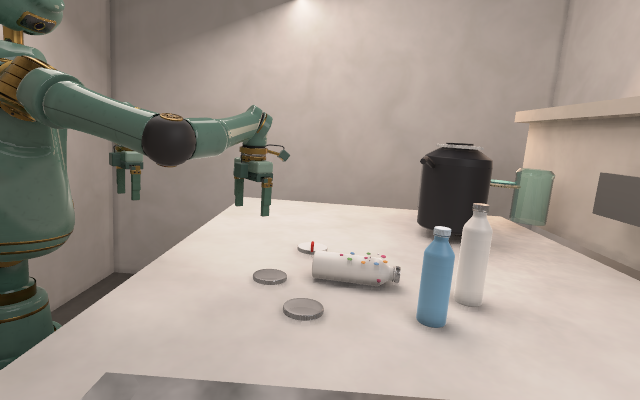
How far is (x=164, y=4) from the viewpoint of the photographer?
283.0 centimetres

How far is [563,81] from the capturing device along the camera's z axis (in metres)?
2.772

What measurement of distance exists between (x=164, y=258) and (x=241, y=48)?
7.079ft

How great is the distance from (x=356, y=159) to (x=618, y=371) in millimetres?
2364

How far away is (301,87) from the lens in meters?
2.906

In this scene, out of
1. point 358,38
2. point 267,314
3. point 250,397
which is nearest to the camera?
point 250,397

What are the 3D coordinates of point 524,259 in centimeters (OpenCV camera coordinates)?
(76.4, 22.2, 143.5)

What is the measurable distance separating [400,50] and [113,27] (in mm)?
2146

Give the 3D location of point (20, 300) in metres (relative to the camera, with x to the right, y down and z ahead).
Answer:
(-0.739, 0.248, 0.947)

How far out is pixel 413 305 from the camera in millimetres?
956

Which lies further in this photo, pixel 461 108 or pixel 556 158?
pixel 461 108

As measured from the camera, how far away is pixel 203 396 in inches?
19.79

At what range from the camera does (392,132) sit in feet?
9.670

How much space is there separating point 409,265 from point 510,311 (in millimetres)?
358

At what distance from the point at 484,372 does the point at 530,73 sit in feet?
9.195

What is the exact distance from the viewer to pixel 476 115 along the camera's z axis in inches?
114.70

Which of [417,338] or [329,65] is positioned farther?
[329,65]

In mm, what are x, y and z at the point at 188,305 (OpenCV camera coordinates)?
(-297, 238, 867)

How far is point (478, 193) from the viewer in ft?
5.080

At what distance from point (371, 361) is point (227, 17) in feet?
9.197

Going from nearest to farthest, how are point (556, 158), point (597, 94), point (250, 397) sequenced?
1. point (250, 397)
2. point (556, 158)
3. point (597, 94)

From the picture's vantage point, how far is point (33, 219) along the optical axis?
848 millimetres

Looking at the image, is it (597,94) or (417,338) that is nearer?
(417,338)
